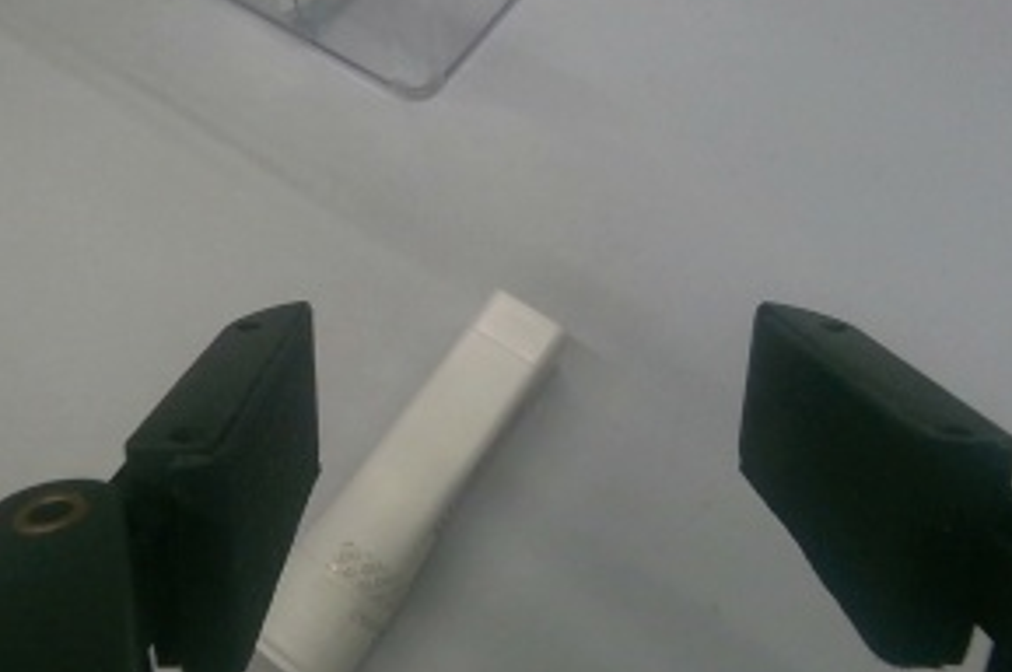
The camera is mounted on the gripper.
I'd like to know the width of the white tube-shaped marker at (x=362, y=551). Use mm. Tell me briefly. 19 millimeters, roughly.
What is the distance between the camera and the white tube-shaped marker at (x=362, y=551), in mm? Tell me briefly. 148 millimeters from the camera.
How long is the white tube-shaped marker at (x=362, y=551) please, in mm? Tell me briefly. Best guess, 87 millimeters.
